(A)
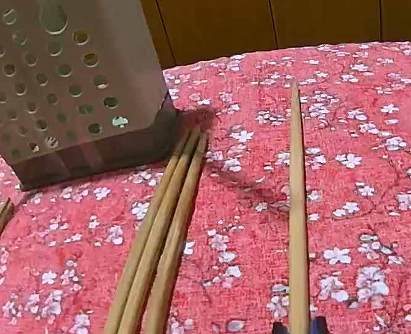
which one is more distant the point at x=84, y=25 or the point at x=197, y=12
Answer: point at x=197, y=12
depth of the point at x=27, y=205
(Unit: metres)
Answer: 0.253
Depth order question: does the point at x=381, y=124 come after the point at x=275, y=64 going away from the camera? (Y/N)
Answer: N
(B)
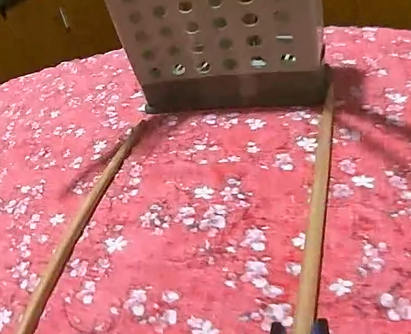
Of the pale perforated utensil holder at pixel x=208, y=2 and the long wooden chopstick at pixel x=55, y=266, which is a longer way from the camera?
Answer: pale perforated utensil holder
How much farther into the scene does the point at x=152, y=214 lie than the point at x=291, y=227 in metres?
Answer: 0.032
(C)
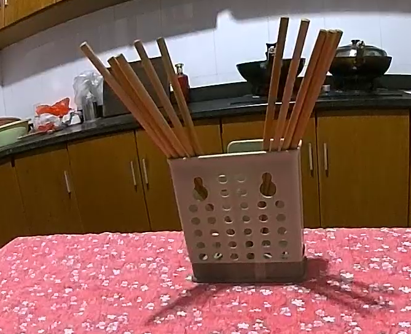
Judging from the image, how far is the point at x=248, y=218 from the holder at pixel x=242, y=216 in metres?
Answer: 0.006
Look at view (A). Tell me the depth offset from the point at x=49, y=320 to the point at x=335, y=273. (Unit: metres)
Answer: -0.027
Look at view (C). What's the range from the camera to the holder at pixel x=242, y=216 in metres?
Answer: 0.388
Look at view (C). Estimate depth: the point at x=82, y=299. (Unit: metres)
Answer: 0.418
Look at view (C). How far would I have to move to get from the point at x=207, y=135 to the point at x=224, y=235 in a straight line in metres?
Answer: 1.183
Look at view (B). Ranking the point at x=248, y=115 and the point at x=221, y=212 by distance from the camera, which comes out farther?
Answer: point at x=248, y=115
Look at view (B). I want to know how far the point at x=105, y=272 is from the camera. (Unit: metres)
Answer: 0.171
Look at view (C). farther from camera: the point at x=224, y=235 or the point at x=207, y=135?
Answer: point at x=207, y=135
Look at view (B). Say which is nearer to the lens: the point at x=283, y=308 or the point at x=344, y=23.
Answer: point at x=283, y=308
